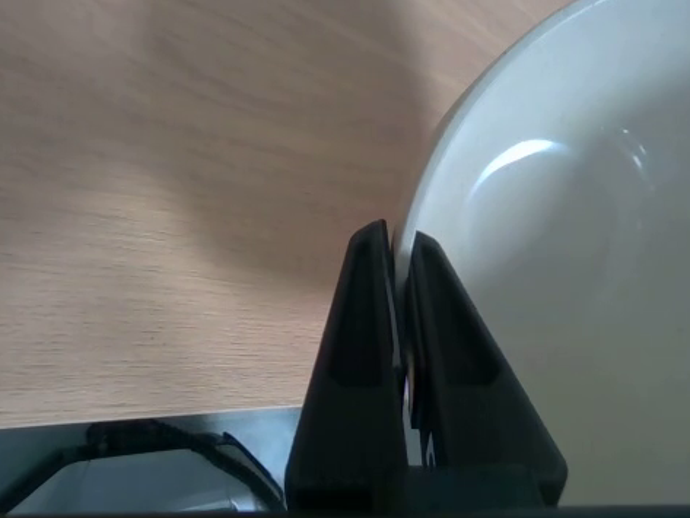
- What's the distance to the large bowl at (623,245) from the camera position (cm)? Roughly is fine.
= 16
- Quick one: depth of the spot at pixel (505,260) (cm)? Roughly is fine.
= 16
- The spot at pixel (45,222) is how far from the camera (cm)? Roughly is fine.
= 12
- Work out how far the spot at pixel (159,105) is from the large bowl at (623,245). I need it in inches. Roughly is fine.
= 6
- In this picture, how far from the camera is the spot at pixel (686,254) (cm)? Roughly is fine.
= 16
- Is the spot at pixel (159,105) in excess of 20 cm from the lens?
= nope
